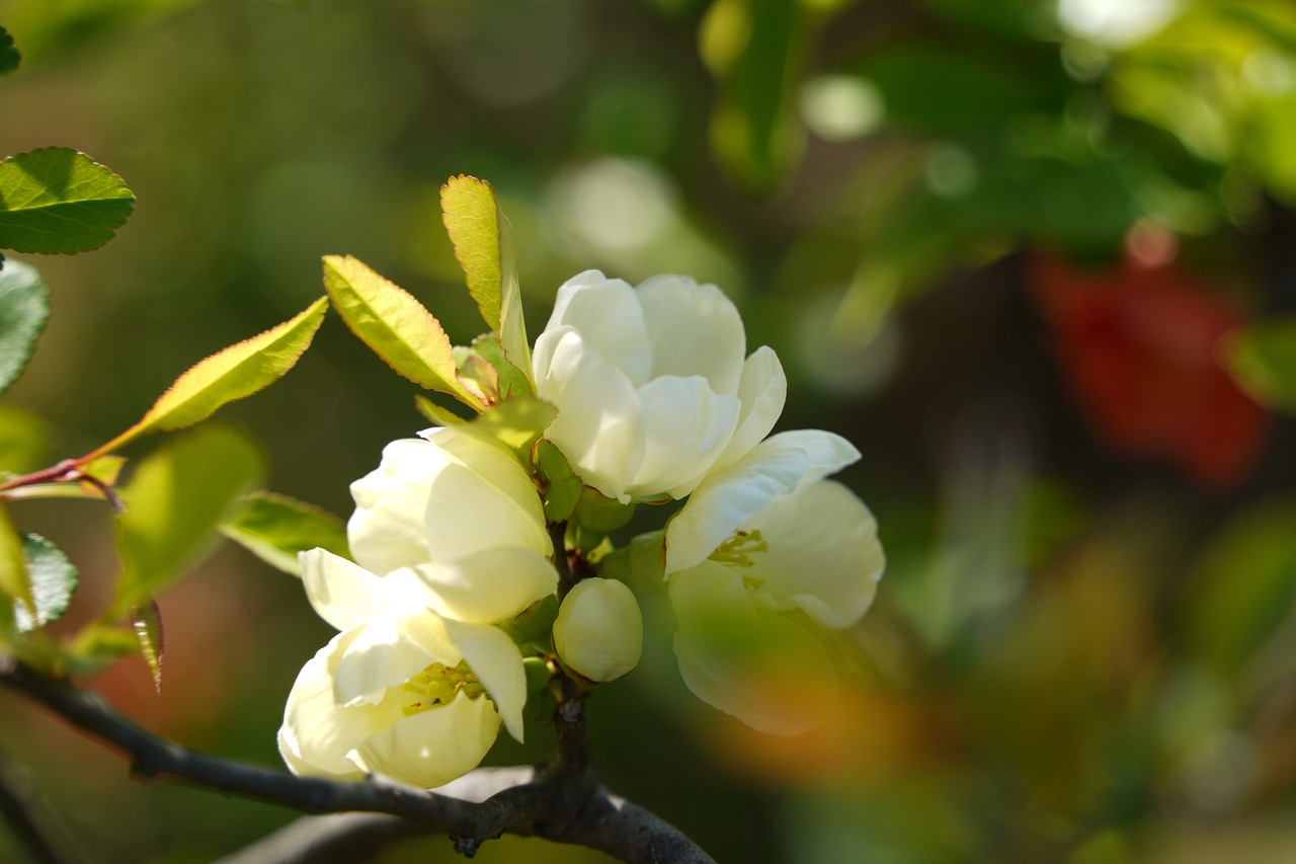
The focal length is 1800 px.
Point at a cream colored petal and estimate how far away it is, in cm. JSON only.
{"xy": [750, 490], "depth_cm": 23.8}
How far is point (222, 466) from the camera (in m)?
0.201
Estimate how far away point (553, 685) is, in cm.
26.0
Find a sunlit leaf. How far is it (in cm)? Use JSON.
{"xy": [228, 375], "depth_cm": 24.8}
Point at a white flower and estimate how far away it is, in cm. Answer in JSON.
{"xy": [770, 576], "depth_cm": 26.5}
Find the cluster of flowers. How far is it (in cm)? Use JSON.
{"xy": [502, 546], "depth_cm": 23.5}
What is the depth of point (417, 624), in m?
0.239
